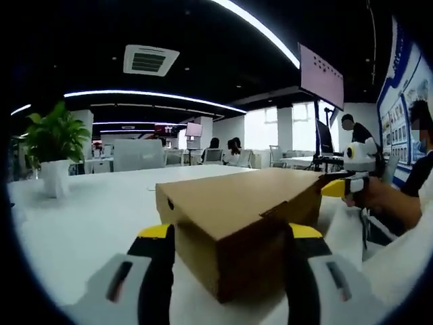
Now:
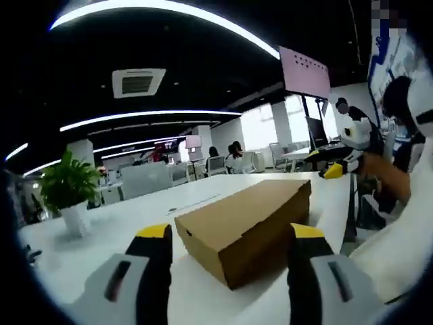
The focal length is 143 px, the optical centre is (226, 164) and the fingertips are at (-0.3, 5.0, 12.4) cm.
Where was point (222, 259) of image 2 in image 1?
[218, 257]
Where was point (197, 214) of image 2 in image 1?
[186, 187]
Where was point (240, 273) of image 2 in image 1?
[239, 281]
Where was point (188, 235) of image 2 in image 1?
[169, 208]
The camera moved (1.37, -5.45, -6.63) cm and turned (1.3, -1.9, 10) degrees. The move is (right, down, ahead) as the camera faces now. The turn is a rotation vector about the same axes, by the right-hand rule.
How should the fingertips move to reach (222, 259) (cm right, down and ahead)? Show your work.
Same point in image 1: (218, 257)
Lens distortion: too large to triangulate
Depth ≈ 14.3 cm
Right of the camera ≈ -0.5 cm
Down from the camera ≈ 11.4 cm
Offset = (right, down, depth) − fingertips = (-0.5, 11.4, 14.3) − (-0.3, 5.0, 12.4) = (-0.2, 6.4, 1.9) cm
Would the fingertips close on that exact spot? no
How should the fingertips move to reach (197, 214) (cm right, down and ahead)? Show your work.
Same point in image 1: (186, 187)
Lens distortion: too large to triangulate
Depth ≈ 25.7 cm
Right of the camera ≈ -5.5 cm
Down from the camera ≈ 9.7 cm
Offset = (right, down, depth) − fingertips = (-5.5, 9.7, 25.7) − (-0.3, 5.0, 12.4) = (-5.2, 4.7, 13.3) cm
Would the fingertips close on that exact spot? no
